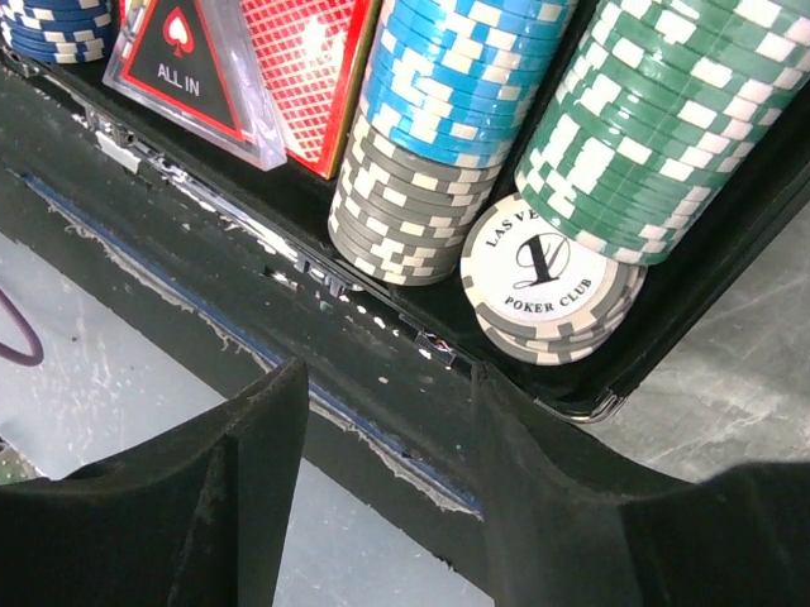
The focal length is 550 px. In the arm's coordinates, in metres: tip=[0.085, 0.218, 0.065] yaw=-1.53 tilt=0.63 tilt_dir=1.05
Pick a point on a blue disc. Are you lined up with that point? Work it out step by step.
Blue disc: pixel (423, 41)
Going straight down, the gripper lands at: (423, 335)
Offset right in the image ≈ 0.005 m
Offset up in the image ≈ 0.081 m
Image right, in the arm's axes = (cos(yaw), sin(yaw)) = (cos(-1.53), sin(-1.53)) = (0.041, -0.999)
Image up, in the arm's axes = (-sin(yaw), cos(yaw)) = (0.999, 0.041)
Move = offset right × image right + offset up × image up = 0.005 × (0.041, -0.999) + 0.081 × (0.999, 0.041) = (0.081, -0.002) m
Target = tip + move = (0.085, 0.218) + (0.081, -0.002) = (0.166, 0.216) m
Distance to move = √(0.081² + (-0.002)²) = 0.081 m
Lined up (within 0.02 m)? 0.081 ≥ 0.02, so no
